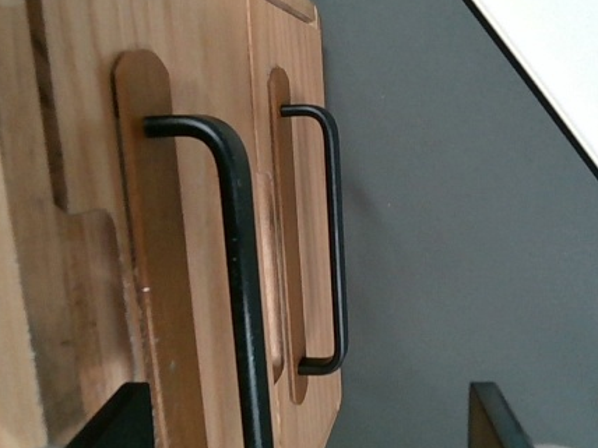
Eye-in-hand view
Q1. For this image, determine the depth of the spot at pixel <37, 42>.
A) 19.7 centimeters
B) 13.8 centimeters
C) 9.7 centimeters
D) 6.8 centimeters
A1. B

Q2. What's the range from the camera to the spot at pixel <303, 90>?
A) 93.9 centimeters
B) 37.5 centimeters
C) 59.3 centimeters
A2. B

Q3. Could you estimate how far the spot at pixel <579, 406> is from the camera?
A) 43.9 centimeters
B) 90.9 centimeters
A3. A

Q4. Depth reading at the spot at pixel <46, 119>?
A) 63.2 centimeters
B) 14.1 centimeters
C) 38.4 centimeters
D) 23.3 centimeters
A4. B

